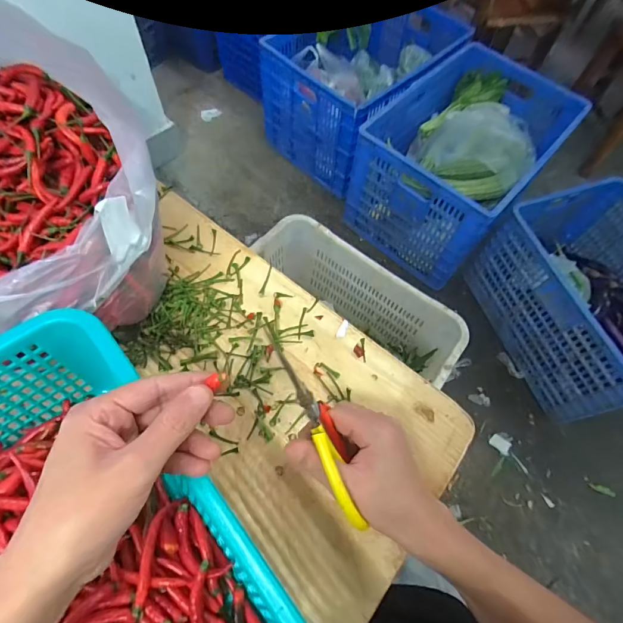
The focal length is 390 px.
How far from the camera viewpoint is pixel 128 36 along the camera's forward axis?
1202 mm

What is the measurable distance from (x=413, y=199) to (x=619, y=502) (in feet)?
3.58

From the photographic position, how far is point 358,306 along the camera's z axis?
4.037 ft

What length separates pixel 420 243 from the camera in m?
1.29

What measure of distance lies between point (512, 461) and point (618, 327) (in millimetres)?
555

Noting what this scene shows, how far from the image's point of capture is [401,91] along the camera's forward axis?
1271mm

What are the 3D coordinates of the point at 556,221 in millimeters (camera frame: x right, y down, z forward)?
(899, -331, 1413)

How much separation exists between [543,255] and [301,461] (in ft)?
3.39

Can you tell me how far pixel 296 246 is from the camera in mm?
1221

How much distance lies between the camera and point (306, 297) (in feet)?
1.56

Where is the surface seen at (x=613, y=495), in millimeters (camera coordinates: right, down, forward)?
(876, 535, 1118)

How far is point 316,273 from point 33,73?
0.91m

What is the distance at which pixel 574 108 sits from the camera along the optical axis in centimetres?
128.0

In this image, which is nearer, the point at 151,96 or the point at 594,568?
the point at 594,568

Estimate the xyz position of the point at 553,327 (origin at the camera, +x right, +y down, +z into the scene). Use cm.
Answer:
(68.9, 4.7, 109.5)

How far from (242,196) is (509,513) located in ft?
4.40

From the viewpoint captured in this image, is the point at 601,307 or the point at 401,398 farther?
the point at 601,307

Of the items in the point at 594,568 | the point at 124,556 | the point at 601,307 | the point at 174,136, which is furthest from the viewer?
the point at 174,136

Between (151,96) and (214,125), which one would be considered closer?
(151,96)

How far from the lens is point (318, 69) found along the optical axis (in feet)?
4.54

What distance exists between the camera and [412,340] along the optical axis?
1184 mm

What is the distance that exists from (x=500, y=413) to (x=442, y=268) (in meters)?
0.51

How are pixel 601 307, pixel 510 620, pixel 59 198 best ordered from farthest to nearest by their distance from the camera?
1. pixel 601 307
2. pixel 59 198
3. pixel 510 620
